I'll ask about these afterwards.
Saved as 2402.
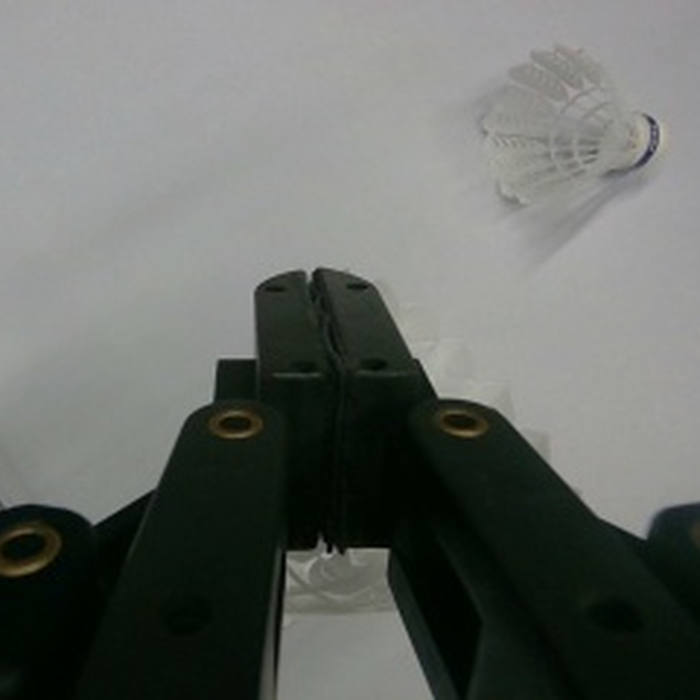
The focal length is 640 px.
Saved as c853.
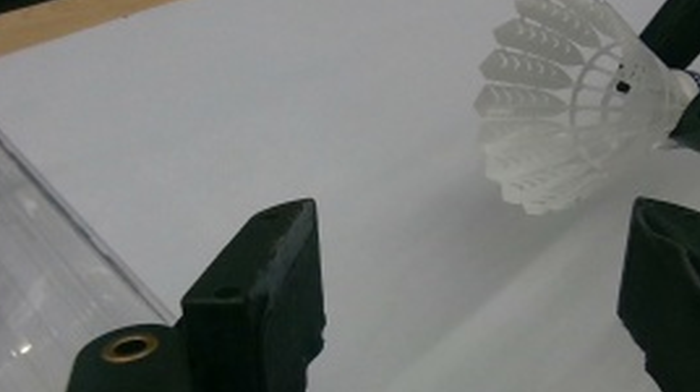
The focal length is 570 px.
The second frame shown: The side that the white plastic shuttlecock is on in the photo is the right.
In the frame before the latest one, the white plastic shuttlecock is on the right.
